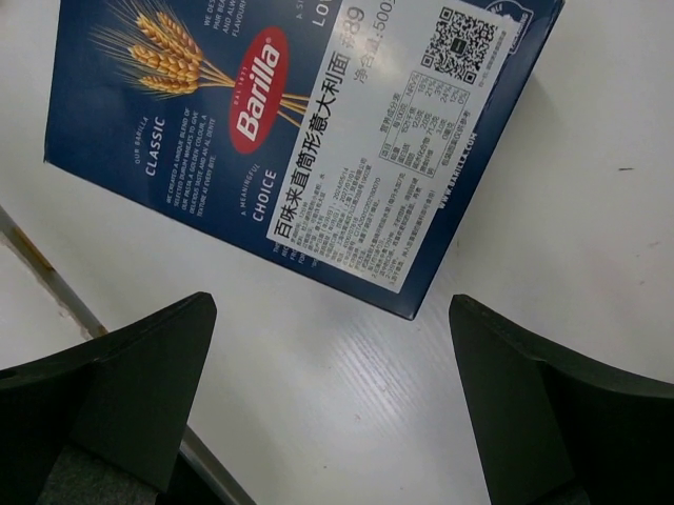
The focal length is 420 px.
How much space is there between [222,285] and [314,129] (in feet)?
0.50

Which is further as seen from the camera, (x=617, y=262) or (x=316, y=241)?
(x=617, y=262)

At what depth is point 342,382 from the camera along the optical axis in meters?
0.29

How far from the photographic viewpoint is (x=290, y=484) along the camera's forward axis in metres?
0.32

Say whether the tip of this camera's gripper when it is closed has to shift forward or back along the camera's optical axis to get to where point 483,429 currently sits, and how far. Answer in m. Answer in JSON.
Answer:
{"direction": "back", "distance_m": 0.035}

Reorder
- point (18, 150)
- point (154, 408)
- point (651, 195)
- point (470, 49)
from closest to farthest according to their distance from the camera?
point (154, 408)
point (470, 49)
point (651, 195)
point (18, 150)

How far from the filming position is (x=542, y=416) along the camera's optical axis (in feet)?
0.26

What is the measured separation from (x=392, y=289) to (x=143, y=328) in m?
0.11

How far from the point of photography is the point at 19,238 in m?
0.30

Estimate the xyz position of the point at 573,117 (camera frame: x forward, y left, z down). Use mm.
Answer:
(222, -123, -72)

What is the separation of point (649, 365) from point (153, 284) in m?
0.33

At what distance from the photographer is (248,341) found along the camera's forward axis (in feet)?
0.95

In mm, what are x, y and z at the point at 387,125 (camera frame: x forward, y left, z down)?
(165, -16, -50)

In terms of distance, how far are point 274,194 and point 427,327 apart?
141mm

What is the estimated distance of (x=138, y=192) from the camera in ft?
0.65

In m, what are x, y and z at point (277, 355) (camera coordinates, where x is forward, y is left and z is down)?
(0.290, 0.048, 0.074)

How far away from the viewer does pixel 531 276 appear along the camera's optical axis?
0.814 ft

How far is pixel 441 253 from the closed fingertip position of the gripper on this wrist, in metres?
0.06

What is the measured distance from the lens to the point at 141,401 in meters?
0.10

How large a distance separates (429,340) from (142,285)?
0.20 metres

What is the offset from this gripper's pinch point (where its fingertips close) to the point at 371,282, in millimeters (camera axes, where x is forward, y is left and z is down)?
(36, -17, -4)

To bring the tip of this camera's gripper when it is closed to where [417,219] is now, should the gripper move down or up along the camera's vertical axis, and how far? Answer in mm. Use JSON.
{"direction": "up", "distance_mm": 32}

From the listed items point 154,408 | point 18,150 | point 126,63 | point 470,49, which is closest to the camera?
point 154,408

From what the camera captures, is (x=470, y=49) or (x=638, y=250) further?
(x=638, y=250)

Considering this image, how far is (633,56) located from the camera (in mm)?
211

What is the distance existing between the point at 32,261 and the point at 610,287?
39.0 centimetres
